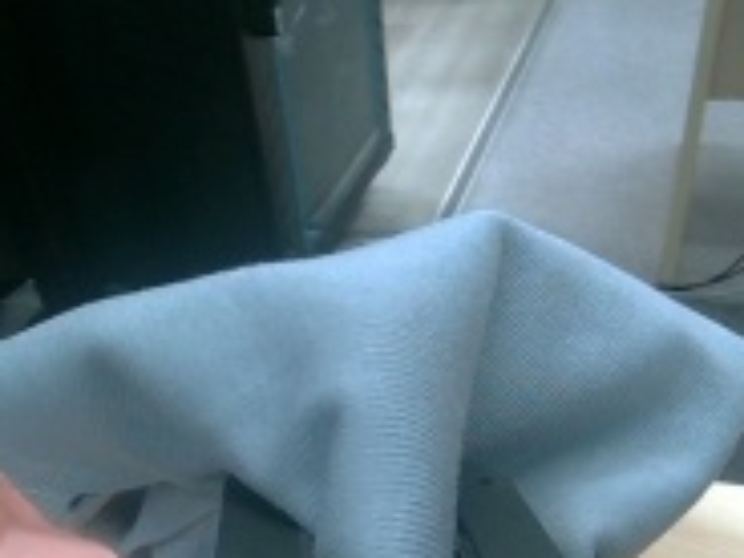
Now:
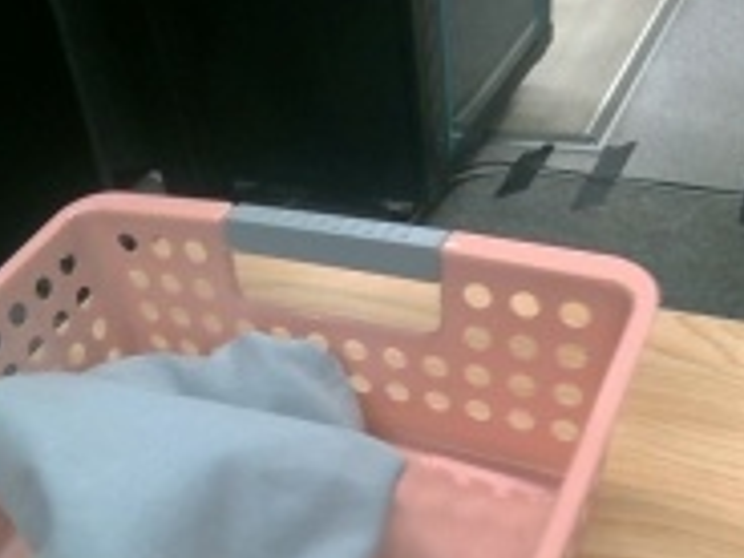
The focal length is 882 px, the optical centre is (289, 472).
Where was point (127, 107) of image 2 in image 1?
out of view
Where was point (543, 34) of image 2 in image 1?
[385, 143]
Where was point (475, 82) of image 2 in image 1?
[326, 187]
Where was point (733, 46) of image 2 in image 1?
[552, 149]
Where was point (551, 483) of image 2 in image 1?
out of view
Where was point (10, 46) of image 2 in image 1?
out of view
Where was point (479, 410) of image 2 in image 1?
hidden
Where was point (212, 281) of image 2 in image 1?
hidden
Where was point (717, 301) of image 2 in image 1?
hidden
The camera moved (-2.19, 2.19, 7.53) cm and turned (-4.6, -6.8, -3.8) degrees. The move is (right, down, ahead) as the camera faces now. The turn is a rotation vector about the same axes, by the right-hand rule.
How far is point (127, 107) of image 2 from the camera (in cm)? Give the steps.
In image 1: out of view, so can't triangulate
Depth by eye: about 131.9 cm
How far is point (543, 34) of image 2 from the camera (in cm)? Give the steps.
In image 1: (385, 143)
Lens distortion: small
Corrected for the turn = (385, 143) rotated by (4.6, 6.8, 3.8) degrees = (524, 62)
Shift in y = 62 - 34 = 28 px
Pixels from centre = 62 - 472 = -410 px
Depth = (focal length * move down - pixels from centre * move ahead) / shift = (882 * 2.19 - (-410) * 7.53) / 28 = (1931.58 - (-3087.3)) / 28 = 5018.88 / 28 = 179.2 cm
